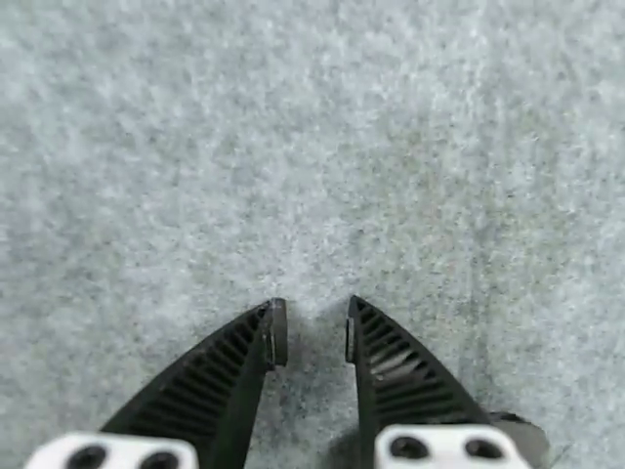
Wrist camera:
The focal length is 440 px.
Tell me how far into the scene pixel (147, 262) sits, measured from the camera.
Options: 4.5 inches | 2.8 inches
4.5 inches
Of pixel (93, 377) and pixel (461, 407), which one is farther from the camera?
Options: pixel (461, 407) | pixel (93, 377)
pixel (93, 377)
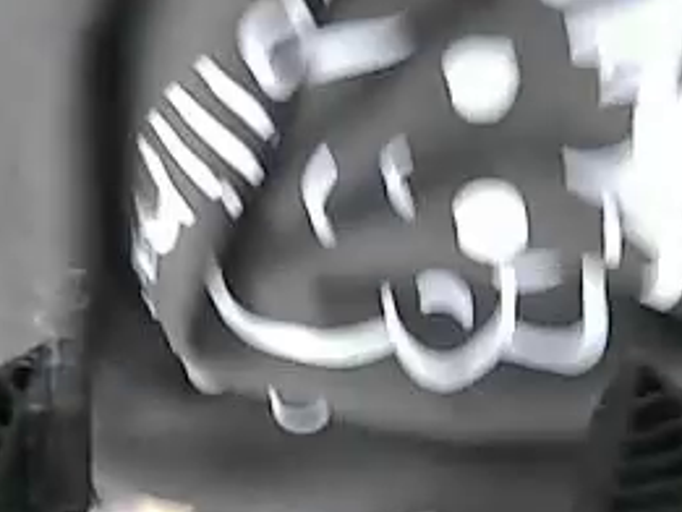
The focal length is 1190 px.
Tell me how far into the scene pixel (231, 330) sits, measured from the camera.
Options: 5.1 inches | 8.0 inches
8.0 inches
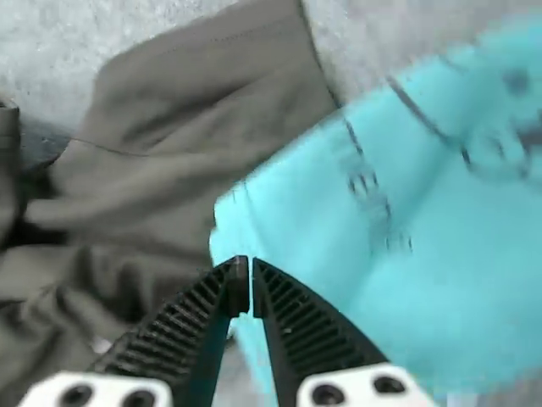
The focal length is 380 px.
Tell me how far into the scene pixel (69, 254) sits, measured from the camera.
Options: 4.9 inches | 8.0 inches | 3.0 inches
8.0 inches
